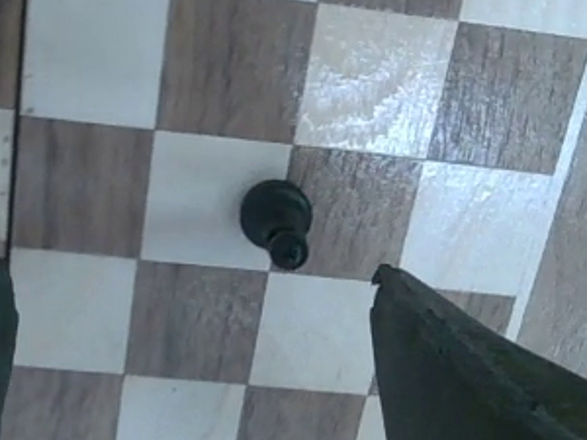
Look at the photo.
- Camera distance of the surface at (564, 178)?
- 0.196 m.
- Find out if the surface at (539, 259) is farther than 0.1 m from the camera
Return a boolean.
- True
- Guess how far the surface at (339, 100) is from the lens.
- 0.181 m.
